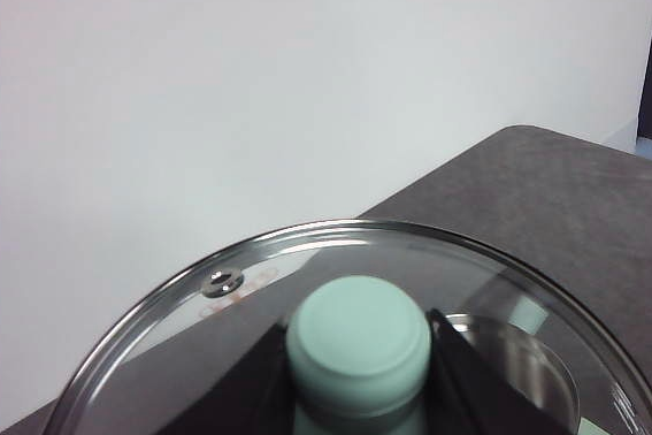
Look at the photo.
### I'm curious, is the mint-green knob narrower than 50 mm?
Yes

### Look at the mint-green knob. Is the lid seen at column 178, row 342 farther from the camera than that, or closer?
farther

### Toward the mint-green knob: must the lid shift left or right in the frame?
right

